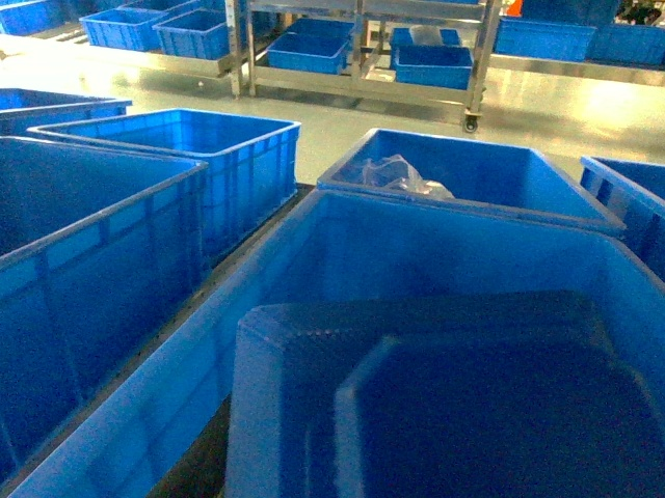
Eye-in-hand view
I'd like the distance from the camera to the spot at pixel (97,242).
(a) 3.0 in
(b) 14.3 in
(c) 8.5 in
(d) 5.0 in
(b)
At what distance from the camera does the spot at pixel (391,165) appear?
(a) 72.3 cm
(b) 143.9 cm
(a)
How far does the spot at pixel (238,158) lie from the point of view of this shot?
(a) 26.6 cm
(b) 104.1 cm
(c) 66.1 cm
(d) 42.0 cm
(c)
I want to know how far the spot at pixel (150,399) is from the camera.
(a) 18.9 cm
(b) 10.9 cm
(a)
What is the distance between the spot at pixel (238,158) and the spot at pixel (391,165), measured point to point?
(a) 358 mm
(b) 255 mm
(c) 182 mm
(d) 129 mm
(b)
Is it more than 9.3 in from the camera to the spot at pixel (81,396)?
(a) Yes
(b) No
(a)
